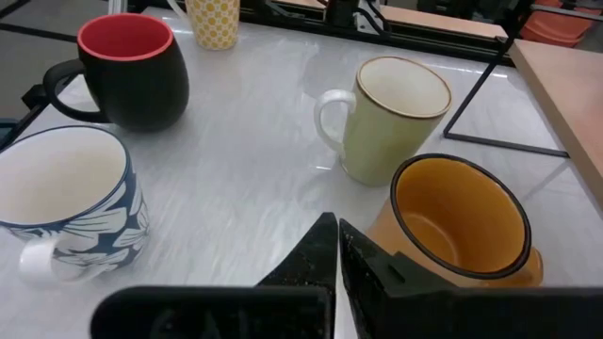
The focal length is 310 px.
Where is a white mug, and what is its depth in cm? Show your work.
Location: (73, 173)
Edges: (45, 130), (93, 276)
Size in pixels = sqrt((93 - 45)^2 + (276 - 130)^2) = 154 px
Actual size: about 11.4 cm
Distance from the camera = focal length * actual size / size in pixels = 310 * 11.4 / 154 = 22.9 cm
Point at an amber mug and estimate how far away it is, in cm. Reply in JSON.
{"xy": [453, 221], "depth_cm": 29.9}
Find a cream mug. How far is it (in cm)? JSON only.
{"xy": [399, 100], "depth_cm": 27.3}
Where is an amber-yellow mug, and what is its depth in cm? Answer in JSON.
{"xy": [212, 18], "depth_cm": 44.9}
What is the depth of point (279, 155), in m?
0.373
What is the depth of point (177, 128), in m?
0.379
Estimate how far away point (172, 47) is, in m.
0.309
